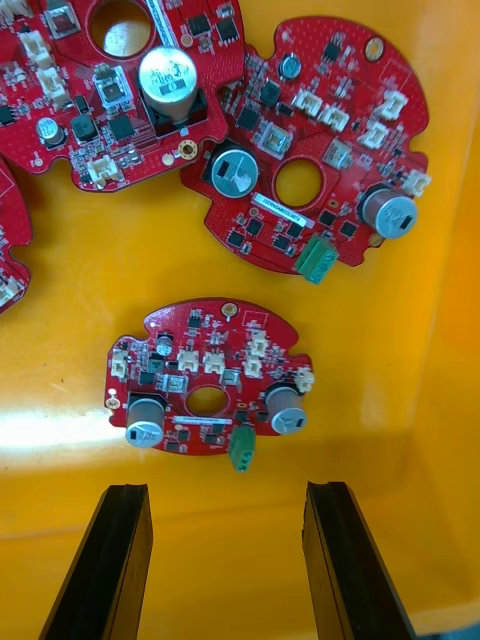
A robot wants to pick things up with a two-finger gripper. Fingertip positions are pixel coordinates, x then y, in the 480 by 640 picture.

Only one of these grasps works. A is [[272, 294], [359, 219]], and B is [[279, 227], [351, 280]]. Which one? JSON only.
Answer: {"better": "B", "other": "blocked"}

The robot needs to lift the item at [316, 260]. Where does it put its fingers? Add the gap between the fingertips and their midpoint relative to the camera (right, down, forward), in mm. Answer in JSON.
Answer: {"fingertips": [[285, 239], [342, 275]], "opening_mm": 31, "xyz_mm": [35, -22, 164]}

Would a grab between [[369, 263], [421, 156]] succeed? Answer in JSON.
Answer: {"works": true}

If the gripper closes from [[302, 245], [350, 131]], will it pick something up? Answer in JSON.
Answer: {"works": false, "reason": "misses"}

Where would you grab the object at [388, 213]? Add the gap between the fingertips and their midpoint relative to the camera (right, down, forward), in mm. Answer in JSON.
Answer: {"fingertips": [[363, 243], [404, 173]], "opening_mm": 30, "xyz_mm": [61, -40, 156]}

